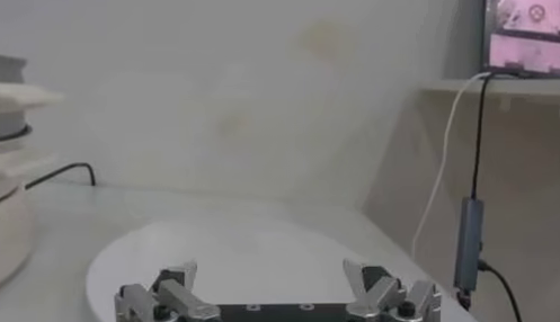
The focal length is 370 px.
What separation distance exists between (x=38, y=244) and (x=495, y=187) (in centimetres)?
82.5

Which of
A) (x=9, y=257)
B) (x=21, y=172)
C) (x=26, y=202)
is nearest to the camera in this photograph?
(x=21, y=172)

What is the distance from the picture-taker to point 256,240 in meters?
0.520

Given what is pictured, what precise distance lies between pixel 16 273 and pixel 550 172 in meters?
0.941

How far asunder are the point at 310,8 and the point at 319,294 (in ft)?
1.753

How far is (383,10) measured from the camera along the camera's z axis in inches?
29.23

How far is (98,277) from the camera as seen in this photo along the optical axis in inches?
13.32

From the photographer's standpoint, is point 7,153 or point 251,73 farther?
point 251,73

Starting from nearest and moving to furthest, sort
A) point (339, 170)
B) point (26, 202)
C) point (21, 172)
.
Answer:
point (21, 172), point (26, 202), point (339, 170)

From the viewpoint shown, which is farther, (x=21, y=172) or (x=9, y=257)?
(x=9, y=257)

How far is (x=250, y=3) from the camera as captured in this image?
70.3cm

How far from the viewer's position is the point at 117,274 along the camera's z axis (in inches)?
14.27

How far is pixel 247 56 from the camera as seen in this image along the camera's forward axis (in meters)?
0.716

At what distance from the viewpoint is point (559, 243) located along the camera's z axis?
82.5 cm

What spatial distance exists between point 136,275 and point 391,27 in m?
0.644

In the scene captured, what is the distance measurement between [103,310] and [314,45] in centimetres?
59.7

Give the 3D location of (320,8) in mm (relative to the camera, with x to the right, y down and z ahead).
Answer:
(74, -286, 723)

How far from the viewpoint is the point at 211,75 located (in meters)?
0.711

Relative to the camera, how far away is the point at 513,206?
799 millimetres

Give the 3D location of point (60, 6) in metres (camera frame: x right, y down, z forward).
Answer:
(-0.395, -0.278, 0.653)

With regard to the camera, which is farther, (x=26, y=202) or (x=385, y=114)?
(x=385, y=114)

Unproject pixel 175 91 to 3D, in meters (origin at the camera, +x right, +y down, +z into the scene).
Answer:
(-0.201, -0.131, 0.705)

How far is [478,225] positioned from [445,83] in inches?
11.19
